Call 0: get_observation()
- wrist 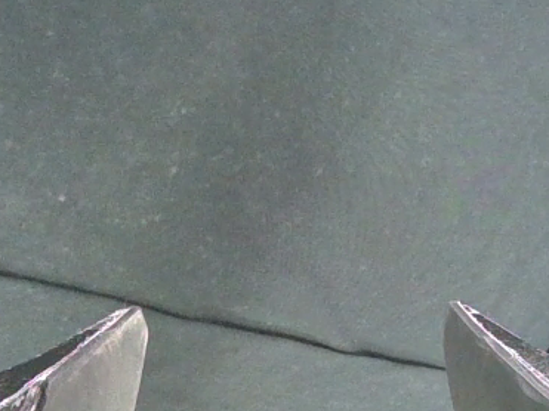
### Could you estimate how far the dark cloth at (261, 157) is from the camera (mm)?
249 millimeters

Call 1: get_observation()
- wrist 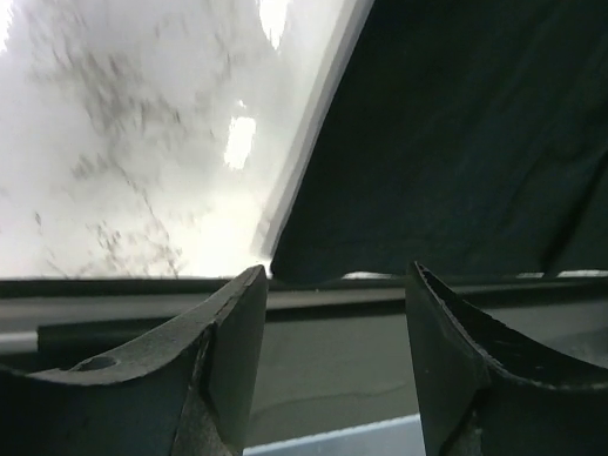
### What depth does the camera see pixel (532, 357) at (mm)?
74 millimeters

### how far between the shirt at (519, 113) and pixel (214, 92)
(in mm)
130 millimeters

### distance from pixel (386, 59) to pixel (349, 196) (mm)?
59 millimeters

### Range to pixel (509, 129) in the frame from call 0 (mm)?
304 millimeters

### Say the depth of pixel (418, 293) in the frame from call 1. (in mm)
123 millimeters

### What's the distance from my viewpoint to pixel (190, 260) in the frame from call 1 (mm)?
194 millimeters

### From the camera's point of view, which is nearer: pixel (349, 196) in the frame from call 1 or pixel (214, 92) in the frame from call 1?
pixel (214, 92) in the frame from call 1

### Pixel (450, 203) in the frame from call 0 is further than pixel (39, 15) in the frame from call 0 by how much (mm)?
107 millimeters

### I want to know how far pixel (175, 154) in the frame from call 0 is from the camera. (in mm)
233 millimeters

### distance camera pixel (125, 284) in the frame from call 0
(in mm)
243 millimeters

